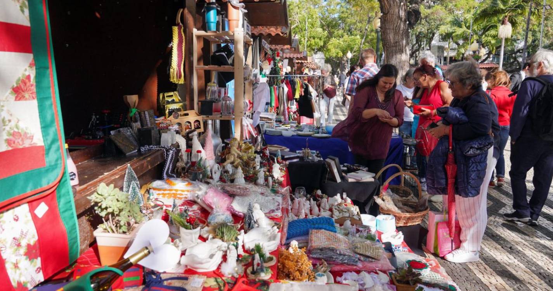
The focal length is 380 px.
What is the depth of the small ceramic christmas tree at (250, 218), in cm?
215.6
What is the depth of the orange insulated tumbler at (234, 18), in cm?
400.8
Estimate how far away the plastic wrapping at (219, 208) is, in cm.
233.6
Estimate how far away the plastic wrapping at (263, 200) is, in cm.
251.0
